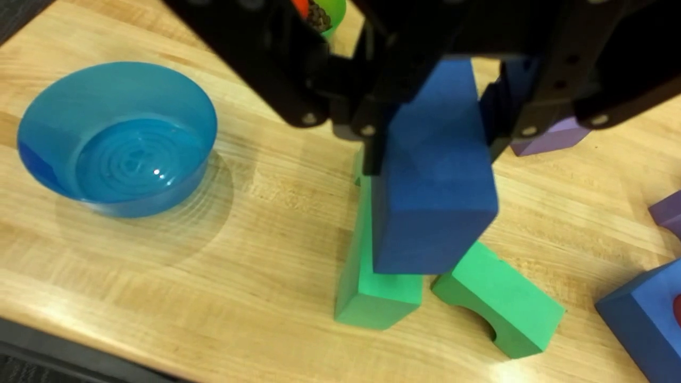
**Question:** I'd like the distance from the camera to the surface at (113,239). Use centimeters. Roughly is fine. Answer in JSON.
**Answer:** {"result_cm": 29}

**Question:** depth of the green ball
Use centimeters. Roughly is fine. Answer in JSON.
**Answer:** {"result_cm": null}

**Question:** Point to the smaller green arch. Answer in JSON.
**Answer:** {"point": [505, 298]}

